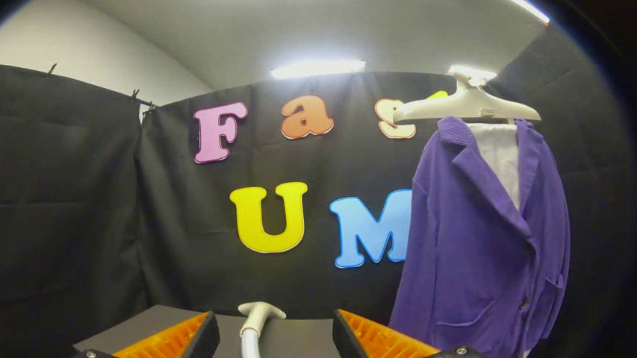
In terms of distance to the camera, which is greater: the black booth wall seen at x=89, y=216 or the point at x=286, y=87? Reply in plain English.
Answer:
Farther: the point at x=286, y=87
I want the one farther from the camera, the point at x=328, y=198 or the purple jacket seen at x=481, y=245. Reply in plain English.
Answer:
My answer is the point at x=328, y=198.
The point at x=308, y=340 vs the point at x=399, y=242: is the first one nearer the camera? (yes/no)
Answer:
Yes.
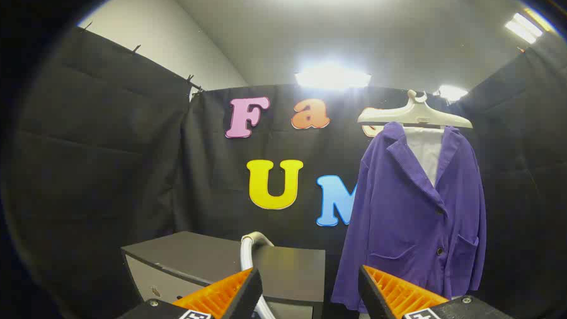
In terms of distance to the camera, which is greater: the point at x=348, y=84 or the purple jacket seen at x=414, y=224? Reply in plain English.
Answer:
Farther: the point at x=348, y=84
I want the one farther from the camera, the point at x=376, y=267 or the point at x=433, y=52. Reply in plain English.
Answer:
My answer is the point at x=433, y=52.
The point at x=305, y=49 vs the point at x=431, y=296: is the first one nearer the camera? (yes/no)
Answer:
No.
